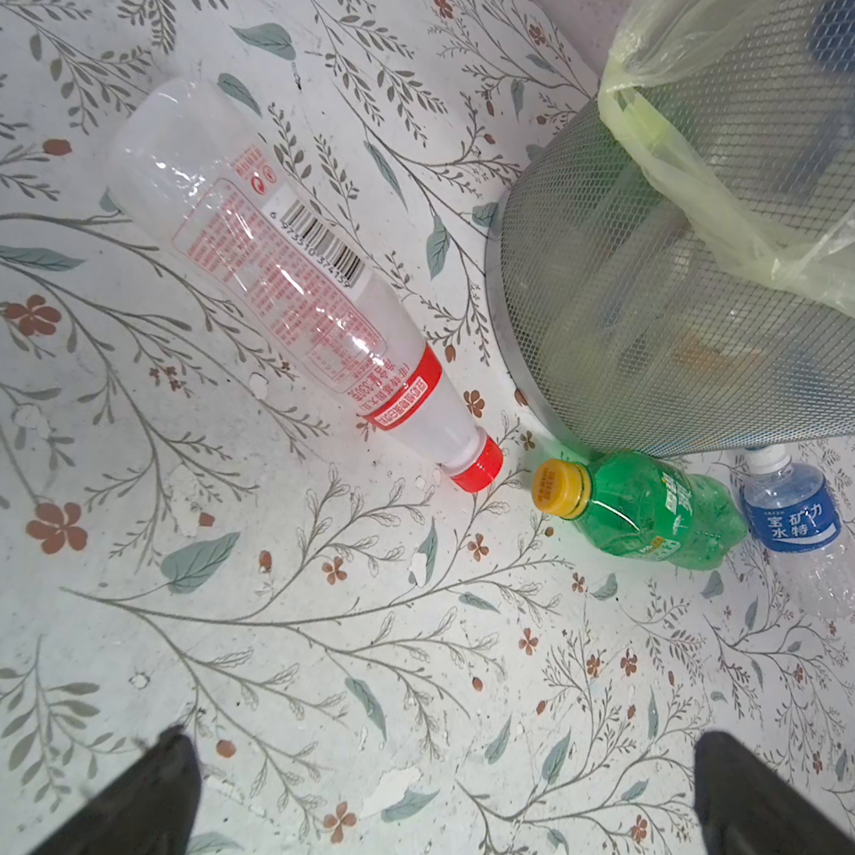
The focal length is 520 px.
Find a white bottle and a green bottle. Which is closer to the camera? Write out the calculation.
White bottle: pixel (197, 182), depth ≈ 17.9 cm
Green bottle: pixel (650, 511), depth ≈ 30.3 cm
Comparison: 17.9 < 30.3
Answer: white bottle
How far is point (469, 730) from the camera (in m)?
0.275
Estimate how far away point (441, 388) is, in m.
0.247
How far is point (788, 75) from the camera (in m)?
0.177
